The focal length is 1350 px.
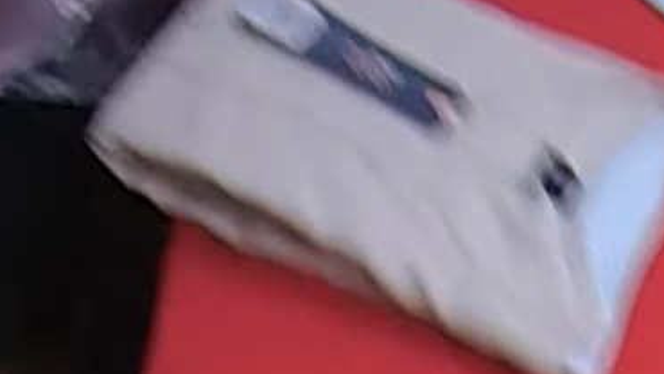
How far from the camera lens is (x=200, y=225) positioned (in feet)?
2.087

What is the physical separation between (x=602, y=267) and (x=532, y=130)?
0.086 meters

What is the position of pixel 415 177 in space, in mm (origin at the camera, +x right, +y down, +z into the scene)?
(39, -5, 637)

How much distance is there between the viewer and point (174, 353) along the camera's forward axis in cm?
60.8

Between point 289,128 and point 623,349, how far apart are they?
0.178 metres

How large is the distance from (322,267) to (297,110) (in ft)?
0.257

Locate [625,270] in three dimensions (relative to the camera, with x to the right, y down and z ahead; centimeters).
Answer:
(13.6, 3.8, 64.2)

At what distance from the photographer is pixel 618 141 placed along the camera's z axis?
70.2 cm

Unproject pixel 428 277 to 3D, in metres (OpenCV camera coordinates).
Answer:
(0.043, 0.040, 0.609)

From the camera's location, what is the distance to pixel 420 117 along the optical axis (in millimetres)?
674

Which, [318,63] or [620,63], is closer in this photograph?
[318,63]

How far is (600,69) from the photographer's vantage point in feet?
2.443

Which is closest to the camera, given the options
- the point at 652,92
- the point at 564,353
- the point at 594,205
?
the point at 564,353

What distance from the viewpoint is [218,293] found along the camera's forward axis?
61.6 centimetres

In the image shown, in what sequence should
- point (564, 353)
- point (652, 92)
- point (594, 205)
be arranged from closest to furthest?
1. point (564, 353)
2. point (594, 205)
3. point (652, 92)

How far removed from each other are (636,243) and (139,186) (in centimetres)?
23.7

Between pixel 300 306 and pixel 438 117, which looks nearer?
pixel 300 306

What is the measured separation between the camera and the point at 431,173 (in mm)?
644

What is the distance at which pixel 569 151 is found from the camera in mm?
685

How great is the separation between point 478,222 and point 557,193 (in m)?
0.053

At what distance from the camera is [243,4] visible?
0.691 m

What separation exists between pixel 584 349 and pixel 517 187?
9.0 cm
